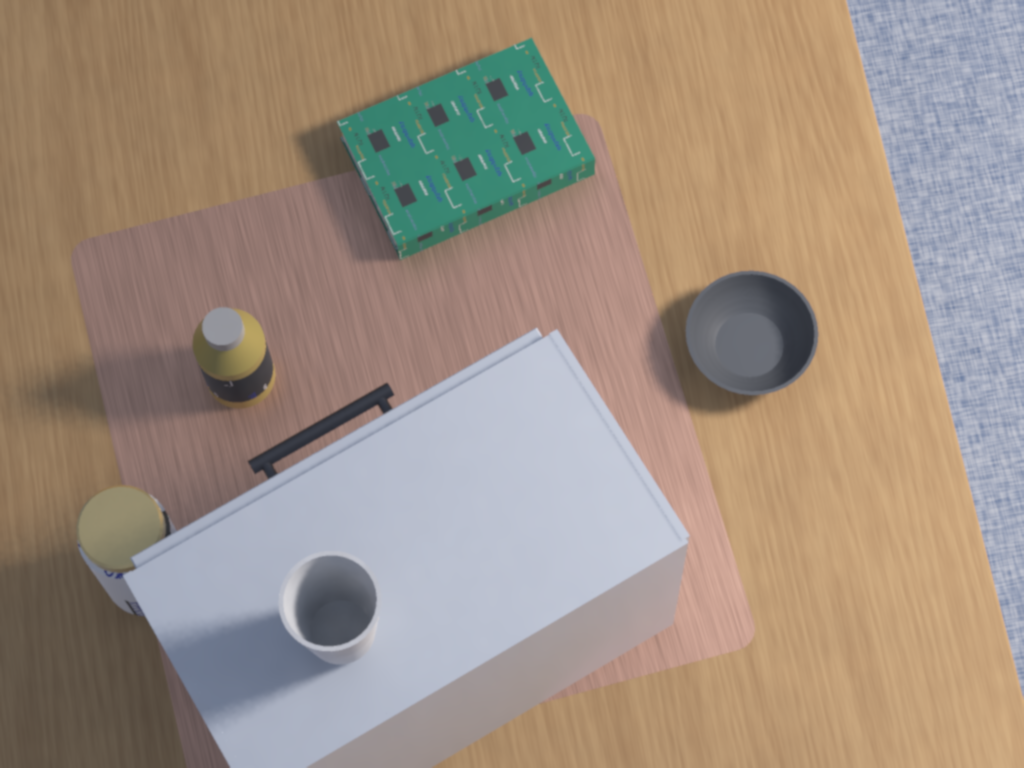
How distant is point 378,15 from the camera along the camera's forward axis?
205.9 cm

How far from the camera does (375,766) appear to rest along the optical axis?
1741mm

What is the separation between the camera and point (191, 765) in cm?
186.1

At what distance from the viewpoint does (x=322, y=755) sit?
5.330 ft

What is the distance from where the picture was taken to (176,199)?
200.9 cm

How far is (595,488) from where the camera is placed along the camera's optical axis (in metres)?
1.679

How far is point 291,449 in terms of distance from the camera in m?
1.752

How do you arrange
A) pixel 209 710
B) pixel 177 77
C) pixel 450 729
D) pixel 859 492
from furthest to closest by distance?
pixel 177 77, pixel 859 492, pixel 450 729, pixel 209 710

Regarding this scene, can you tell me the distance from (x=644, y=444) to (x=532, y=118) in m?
0.278

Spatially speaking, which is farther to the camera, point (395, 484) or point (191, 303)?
point (191, 303)

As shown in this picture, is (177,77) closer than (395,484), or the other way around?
(395,484)

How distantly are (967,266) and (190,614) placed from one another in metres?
1.353

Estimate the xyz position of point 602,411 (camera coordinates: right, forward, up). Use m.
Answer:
(0.061, 1.696, -0.019)

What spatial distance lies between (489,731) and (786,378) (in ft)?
1.167

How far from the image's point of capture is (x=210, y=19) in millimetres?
2060

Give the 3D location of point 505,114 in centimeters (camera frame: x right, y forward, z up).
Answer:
(-0.5, 199.2, 21.5)

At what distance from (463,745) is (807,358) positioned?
0.397 metres
